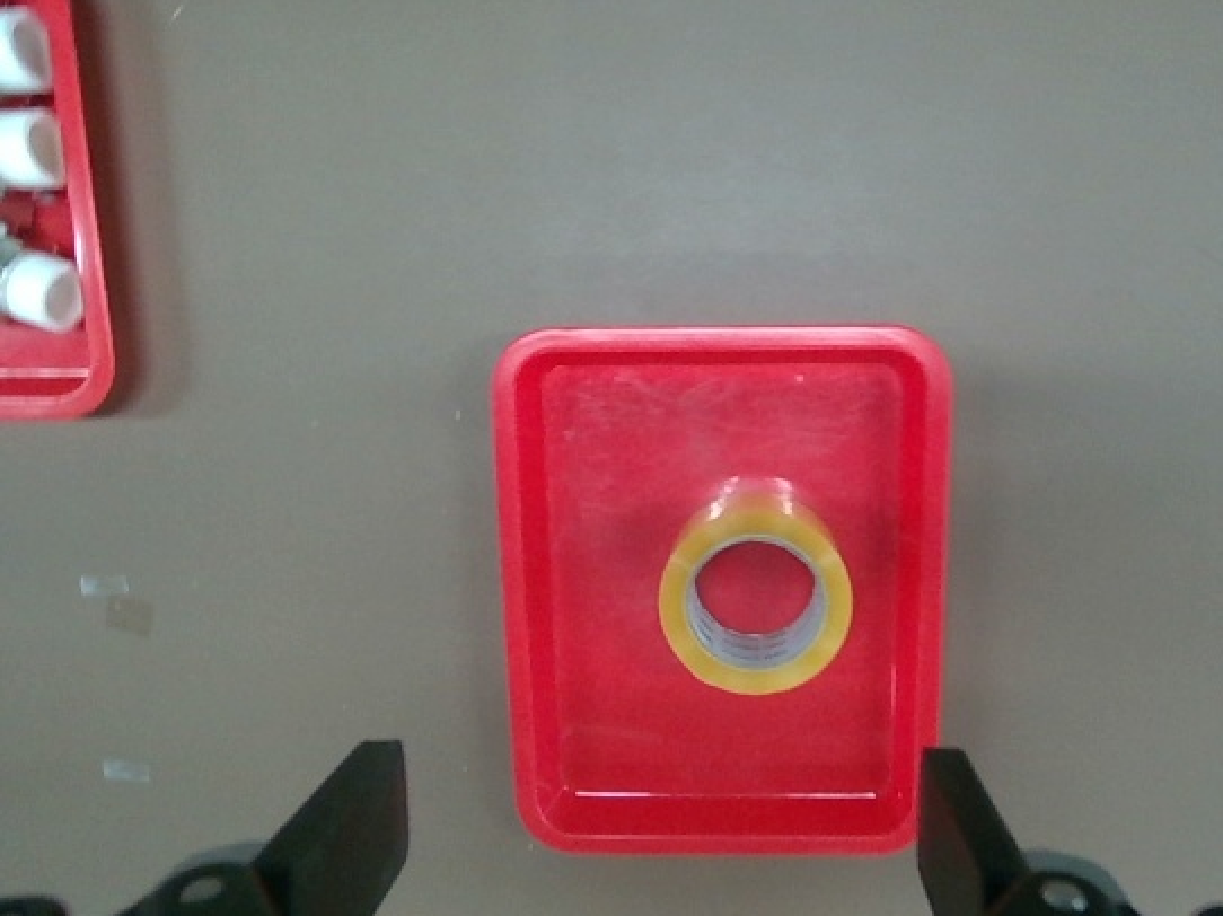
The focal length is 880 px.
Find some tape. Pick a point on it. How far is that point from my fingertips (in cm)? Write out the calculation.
Where the fingertips would meet: at (670, 768), depth: about 16.4 cm
Tape: at (738, 662), depth: about 51.8 cm
Ahead = object depth - fingertip depth = 51.8 - 16.4 = 35.4 cm
Right of the fingertips: about 1.7 cm
Down from the fingertips: about 6.6 cm
Total distance = sqrt(ahead^2 + right^2 + down^2) = sqrt(35.4^2 + 1.7^2 + 6.6^2) = 36.1 cm
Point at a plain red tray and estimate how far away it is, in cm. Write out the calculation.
Location: (623, 425)
Edge pixels: (722, 328), (722, 851)
Apparent size = 851 - 328 = 523 px
Actual size: about 33.1 cm
Distance from the camera = focal length * actual size / apparent size = 880 * 33.1 / 523 = 55.7 cm
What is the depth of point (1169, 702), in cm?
56.0
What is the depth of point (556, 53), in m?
0.502
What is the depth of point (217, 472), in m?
0.551
